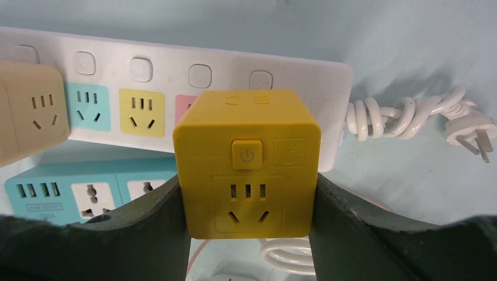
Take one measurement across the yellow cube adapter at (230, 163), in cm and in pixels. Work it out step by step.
Real size ~ 5.6 cm
Edges: (177, 165), (317, 162)
Size in the image = sqrt((317 - 177)**2 + (165 - 162)**2) = 140 px
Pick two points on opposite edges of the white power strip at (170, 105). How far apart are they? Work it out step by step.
Real size ~ 7.6 cm
Edges: (165, 151), (177, 46)
Size in the image = sqrt((177 - 165)**2 + (151 - 46)**2) = 106 px
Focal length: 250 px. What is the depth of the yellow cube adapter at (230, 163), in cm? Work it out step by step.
Distance = focal length * real size / size in the image = 250 * 5.6 / 140 = 10.0 cm
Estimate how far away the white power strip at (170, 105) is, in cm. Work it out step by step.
Distance = focal length * real size / size in the image = 250 * 7.6 / 106 = 17.9 cm
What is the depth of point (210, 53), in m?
0.169
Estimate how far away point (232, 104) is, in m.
0.120
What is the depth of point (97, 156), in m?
0.227
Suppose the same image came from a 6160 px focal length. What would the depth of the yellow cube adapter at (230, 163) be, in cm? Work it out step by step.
Distance = focal length * real size / size in the image = 6160 * 5.6 / 140 = 246.4 cm
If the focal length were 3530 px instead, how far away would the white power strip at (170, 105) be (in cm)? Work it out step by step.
Distance = focal length * real size / size in the image = 3530 * 7.6 / 106 = 253.1 cm
